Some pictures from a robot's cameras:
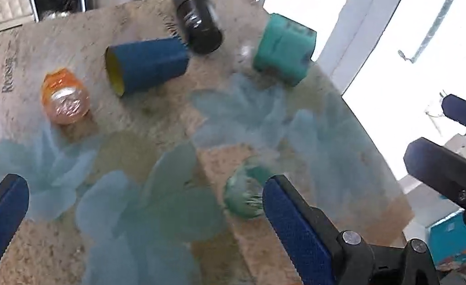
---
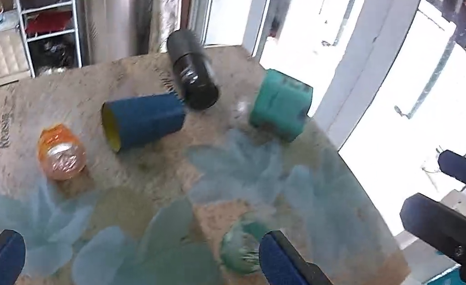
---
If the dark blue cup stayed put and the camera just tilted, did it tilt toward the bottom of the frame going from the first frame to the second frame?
no

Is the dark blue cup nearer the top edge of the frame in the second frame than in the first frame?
no

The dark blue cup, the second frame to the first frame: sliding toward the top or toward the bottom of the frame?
toward the top

